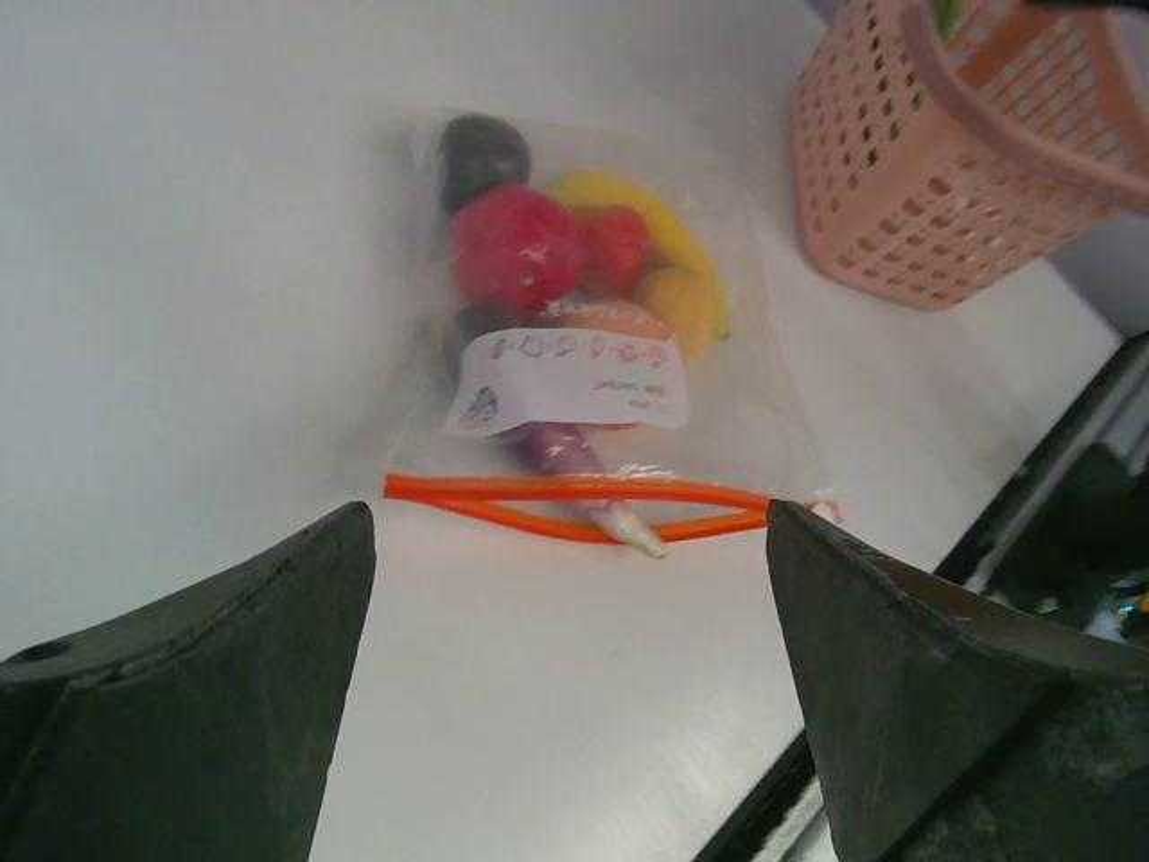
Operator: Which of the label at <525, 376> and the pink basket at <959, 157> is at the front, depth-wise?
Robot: label
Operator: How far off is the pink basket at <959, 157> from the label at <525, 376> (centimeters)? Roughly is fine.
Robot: 30
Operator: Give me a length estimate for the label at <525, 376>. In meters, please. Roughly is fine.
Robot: 0.12
